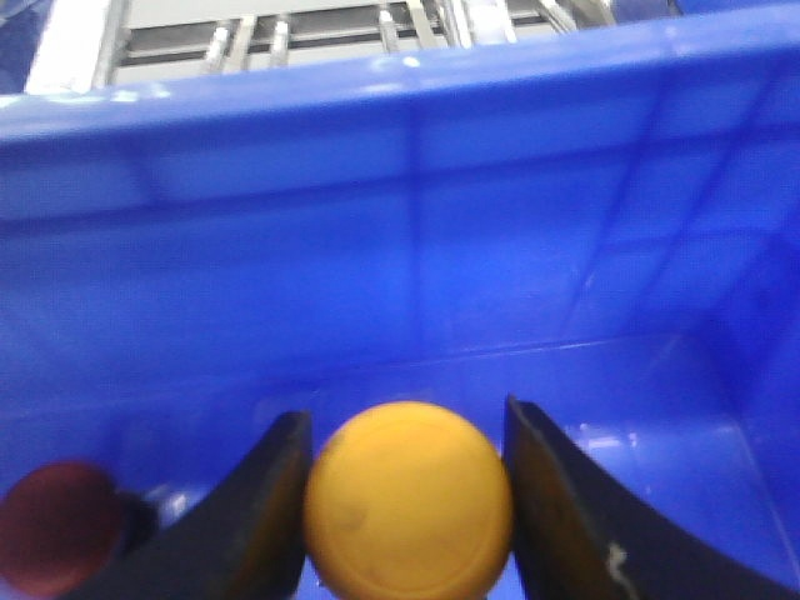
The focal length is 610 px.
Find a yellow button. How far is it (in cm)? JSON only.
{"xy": [409, 515], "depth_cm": 9.8}
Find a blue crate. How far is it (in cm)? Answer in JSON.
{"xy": [554, 221], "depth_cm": 19.3}
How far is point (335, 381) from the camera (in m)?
0.270
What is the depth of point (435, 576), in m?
0.094
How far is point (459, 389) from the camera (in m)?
0.267
